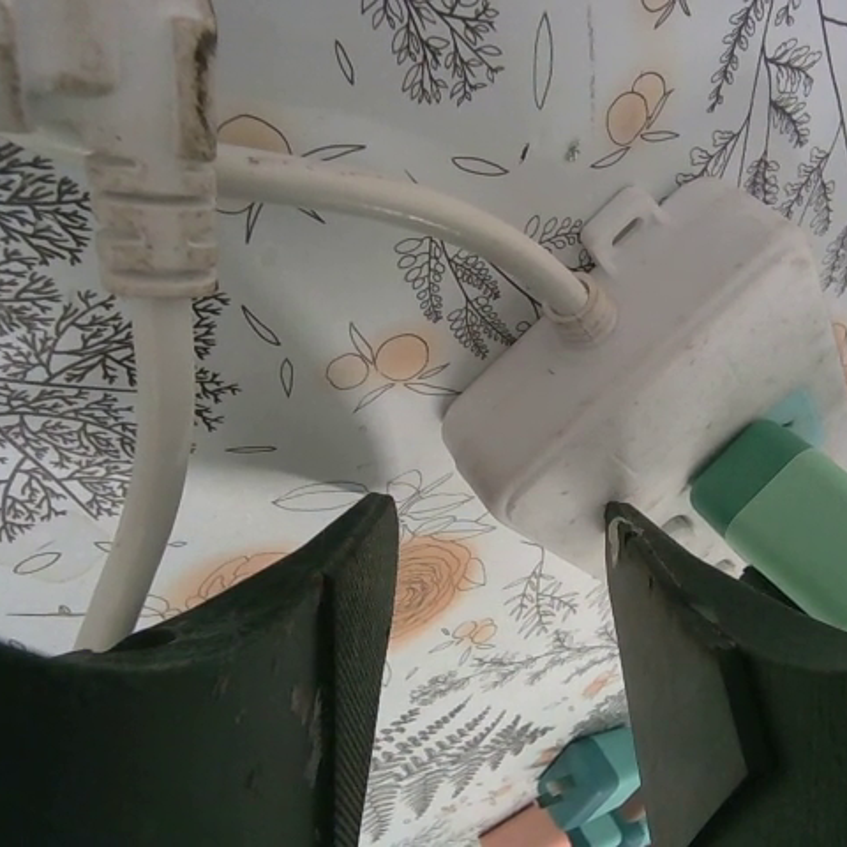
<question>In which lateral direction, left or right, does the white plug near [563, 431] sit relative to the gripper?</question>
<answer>Right</answer>
